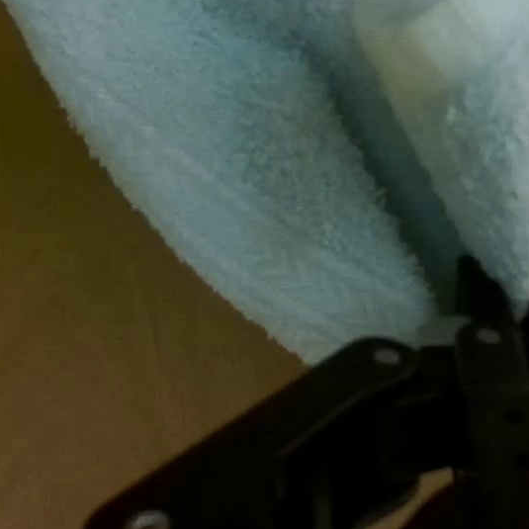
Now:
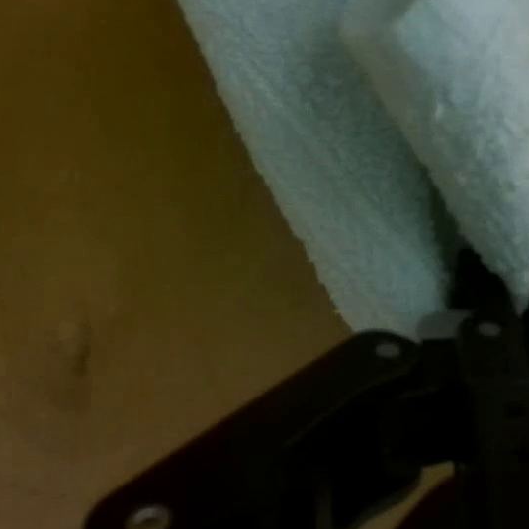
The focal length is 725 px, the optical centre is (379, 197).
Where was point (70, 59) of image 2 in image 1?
out of view
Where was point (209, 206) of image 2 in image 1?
[8, 101]
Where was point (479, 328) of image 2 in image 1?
on the gripper
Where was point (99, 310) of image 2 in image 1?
out of view
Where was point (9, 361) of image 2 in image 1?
out of view
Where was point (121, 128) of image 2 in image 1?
out of view
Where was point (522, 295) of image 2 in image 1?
on the gripper
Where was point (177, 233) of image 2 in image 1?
out of view
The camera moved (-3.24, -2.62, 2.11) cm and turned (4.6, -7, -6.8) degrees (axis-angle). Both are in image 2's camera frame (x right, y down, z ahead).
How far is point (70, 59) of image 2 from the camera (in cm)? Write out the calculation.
In image 1: out of view, so can't triangulate
Depth by eye ≈ 24.7 cm
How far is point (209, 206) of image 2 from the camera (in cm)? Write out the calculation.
In image 1: (8, 101)
Lens distortion: small
Without the rotation = (8, 101) rotated by (-4.6, 7, 6.8) degrees = (126, 128)
Shift in x = 126 - 209 = -83 px
Pixels from centre = 126 - 379 = -253 px
Depth = (focal length × move right - pixels from centre × move ahead) / shift = (725 × (-3.24) - (-253) × 2.11) / (-83) = (-2349 - (-533.83)) / (-83) = -1815.17 / (-83) = 21.9 cm
